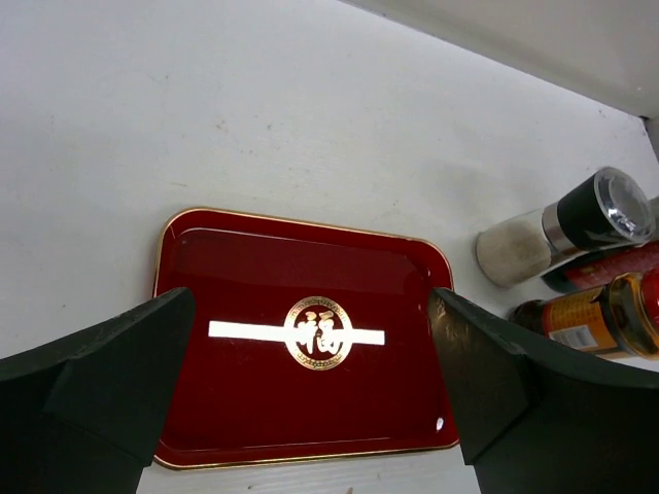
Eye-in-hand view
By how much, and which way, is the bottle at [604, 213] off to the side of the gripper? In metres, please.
0.207m to the right.

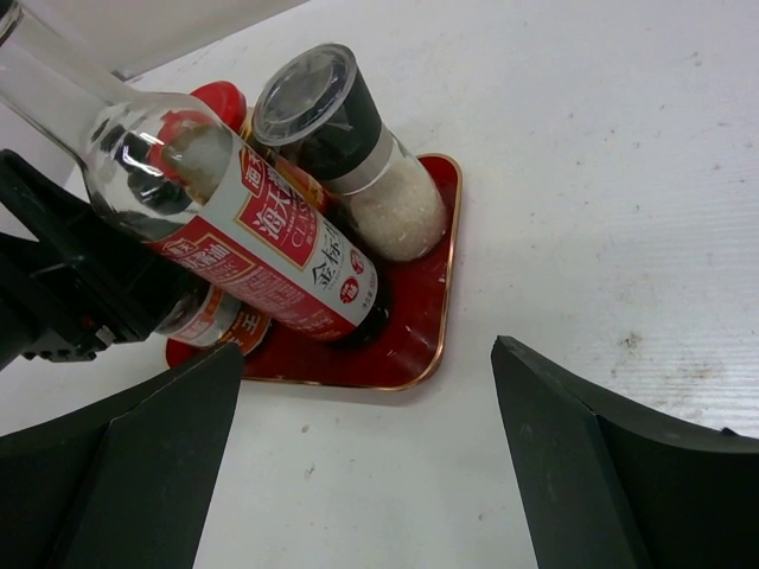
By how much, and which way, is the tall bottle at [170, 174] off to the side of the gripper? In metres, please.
0.075m to the left.

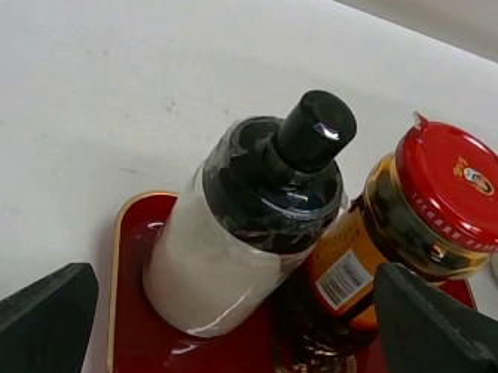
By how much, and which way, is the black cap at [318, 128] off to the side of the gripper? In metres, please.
0.029m to the right.

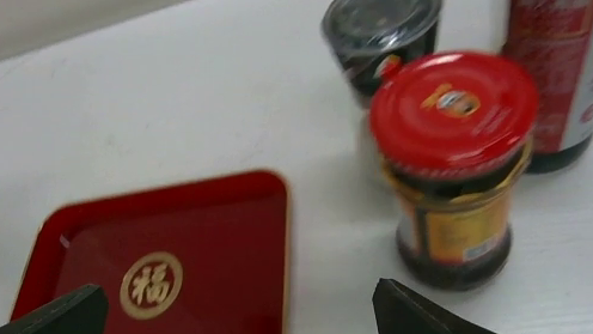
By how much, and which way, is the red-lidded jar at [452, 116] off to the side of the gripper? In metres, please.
0.086m to the right.

